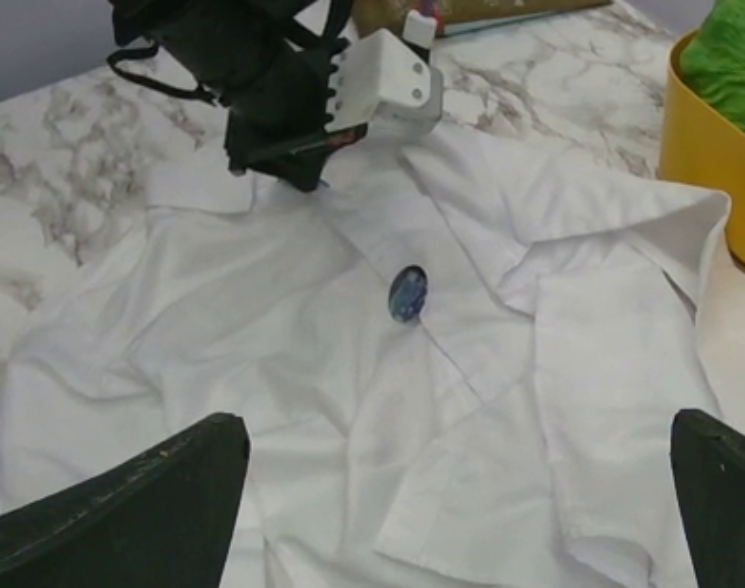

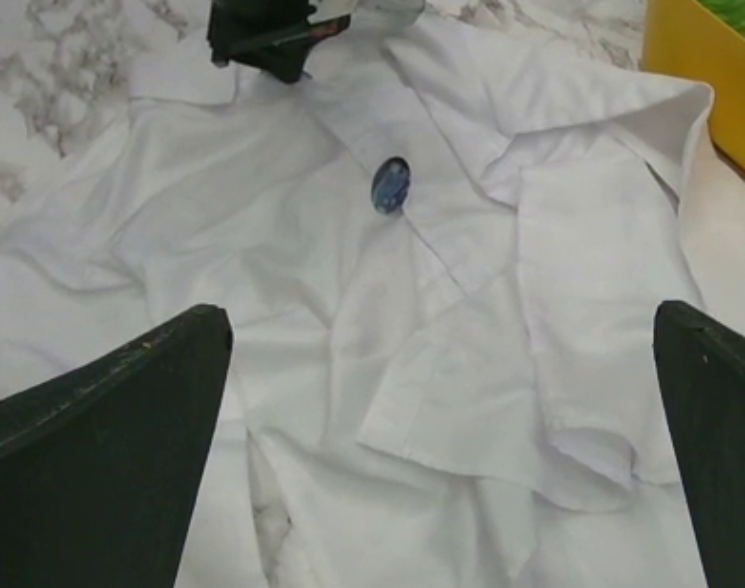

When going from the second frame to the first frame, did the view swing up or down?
up
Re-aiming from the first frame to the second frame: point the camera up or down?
down
